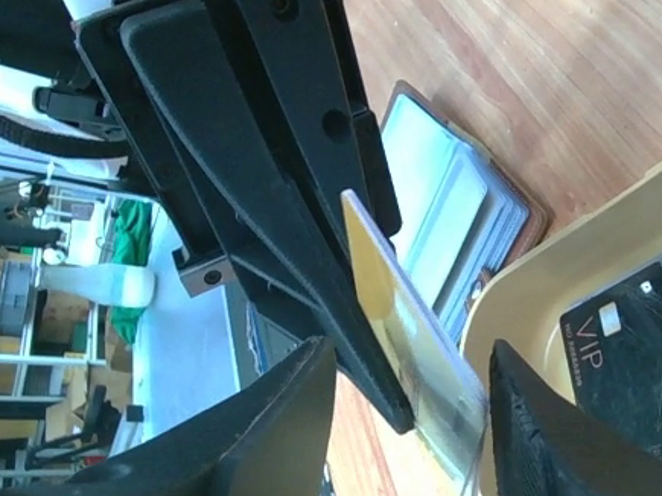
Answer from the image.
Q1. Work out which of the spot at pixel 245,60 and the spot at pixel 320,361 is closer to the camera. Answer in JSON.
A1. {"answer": "spot at pixel 320,361"}

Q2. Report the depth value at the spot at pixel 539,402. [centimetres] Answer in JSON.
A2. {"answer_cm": 9.9}

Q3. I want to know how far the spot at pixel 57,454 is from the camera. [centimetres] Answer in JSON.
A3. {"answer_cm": 423.5}

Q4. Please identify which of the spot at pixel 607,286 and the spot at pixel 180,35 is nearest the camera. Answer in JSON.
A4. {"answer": "spot at pixel 180,35"}

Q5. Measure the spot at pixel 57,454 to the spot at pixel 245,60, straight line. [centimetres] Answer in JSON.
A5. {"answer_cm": 456.8}

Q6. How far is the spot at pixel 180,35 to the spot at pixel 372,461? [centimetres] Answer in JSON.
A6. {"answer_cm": 29.9}

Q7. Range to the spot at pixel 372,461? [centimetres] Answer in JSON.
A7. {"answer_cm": 39.3}

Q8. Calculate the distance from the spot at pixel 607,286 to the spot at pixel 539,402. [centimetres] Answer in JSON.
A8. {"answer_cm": 14.9}

